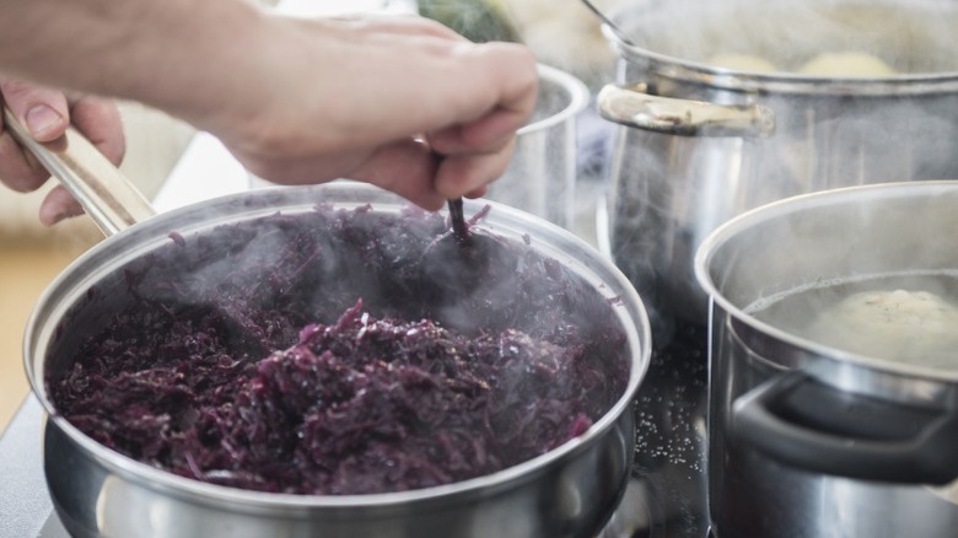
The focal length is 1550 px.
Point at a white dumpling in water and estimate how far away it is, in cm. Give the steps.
Position in the image: (846, 65)
Edge pixels: (802, 65), (894, 70)
Size in pixels = √((894 - 802)² + (70 - 65)²) = 92 px
Real size ≈ 5.6 cm
Depth = focal length × real size / size in pixels = 1550 × 5.6 / 92 = 94.3 cm
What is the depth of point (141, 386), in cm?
69.3
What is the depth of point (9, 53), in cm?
58.1
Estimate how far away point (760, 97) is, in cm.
80.6
